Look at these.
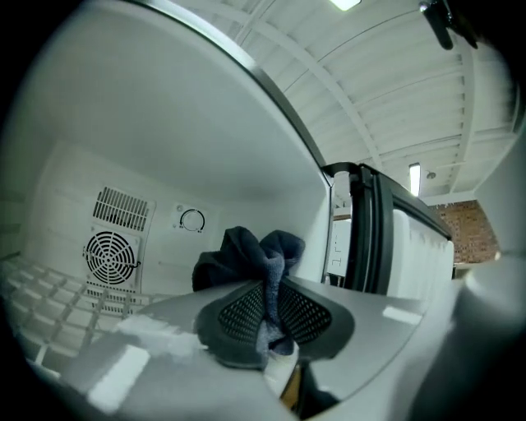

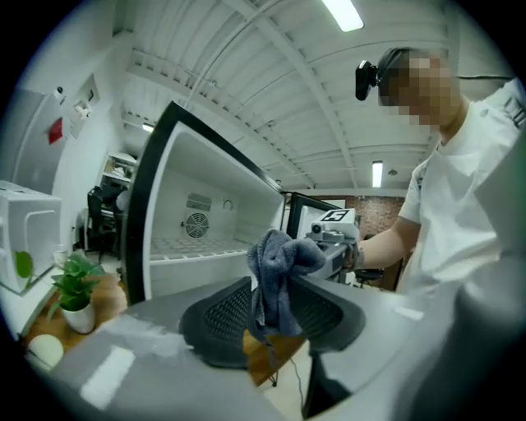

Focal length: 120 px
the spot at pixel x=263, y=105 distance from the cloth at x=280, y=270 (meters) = 2.347
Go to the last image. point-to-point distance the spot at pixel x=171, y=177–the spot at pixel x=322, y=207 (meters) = 0.518
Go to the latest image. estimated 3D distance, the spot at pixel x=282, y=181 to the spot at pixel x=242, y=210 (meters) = 4.060
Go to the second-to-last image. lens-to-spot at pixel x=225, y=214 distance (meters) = 0.232
